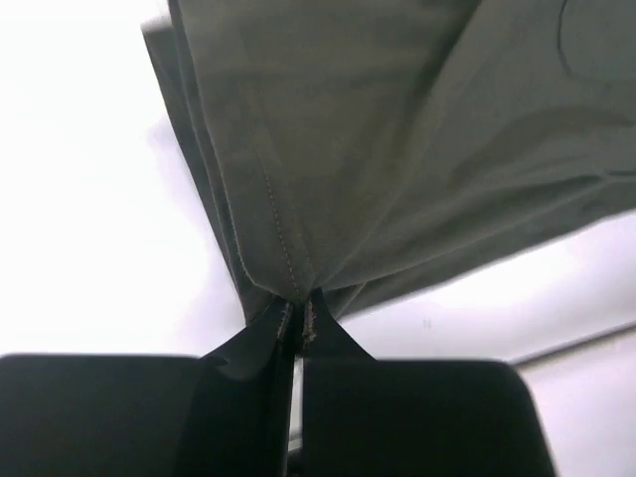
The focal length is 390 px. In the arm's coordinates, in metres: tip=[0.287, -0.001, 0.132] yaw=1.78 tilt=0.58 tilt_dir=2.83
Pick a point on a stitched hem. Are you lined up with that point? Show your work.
Stitched hem: pixel (283, 229)
Where the gripper would land: (258, 209)
Offset right in the picture ≈ 0.014 m
Offset up in the picture ≈ -0.012 m
Picture right, in the arm's axes = (cos(yaw), sin(yaw)) = (cos(1.78), sin(1.78)) = (-0.208, 0.978)
Picture up, in the arm's axes = (-sin(yaw), cos(yaw)) = (-0.978, -0.208)
Move = offset right × picture right + offset up × picture up = 0.014 × (-0.208, 0.978) + (-0.012) × (-0.978, -0.208) = (0.009, 0.016) m
New position = tip + move = (0.287, -0.001) + (0.009, 0.016) = (0.296, 0.015) m
Distance to move = √(0.009² + 0.016²) = 0.018 m
Lined up (within 0.02 m)? 0.018 < 0.02, so yes
